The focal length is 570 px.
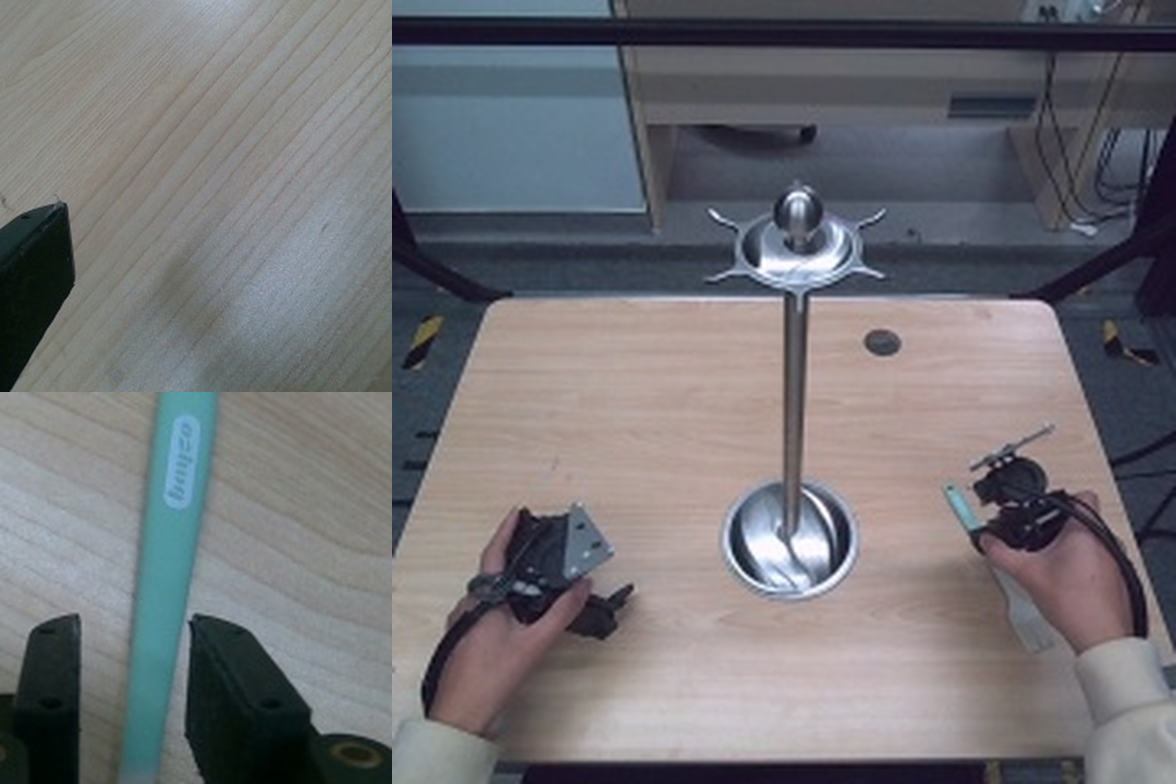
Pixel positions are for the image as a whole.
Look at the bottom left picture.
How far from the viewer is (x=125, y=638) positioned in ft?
0.472

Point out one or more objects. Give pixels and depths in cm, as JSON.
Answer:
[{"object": "mint-green toothbrush handle", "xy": [166, 561], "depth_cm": 14.5}]

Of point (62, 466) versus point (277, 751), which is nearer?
point (277, 751)

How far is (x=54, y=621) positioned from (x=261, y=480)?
0.078 metres

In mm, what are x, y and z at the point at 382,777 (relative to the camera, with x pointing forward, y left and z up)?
(71, -21, -22)

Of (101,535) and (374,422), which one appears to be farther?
(374,422)

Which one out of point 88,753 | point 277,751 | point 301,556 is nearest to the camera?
point 277,751

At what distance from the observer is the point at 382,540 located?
0.164m

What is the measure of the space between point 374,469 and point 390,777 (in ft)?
0.369

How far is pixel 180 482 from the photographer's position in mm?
148

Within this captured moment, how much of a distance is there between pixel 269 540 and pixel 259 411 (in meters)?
0.035

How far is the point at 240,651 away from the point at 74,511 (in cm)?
7.1

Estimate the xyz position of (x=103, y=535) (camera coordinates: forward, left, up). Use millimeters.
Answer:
(146, 24, 13)

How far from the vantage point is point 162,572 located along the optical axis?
0.145 m

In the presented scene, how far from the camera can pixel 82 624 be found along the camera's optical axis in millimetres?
141

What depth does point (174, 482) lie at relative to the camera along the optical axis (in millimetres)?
147

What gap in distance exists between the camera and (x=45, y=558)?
14.2 centimetres

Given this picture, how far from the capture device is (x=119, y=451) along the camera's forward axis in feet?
0.493
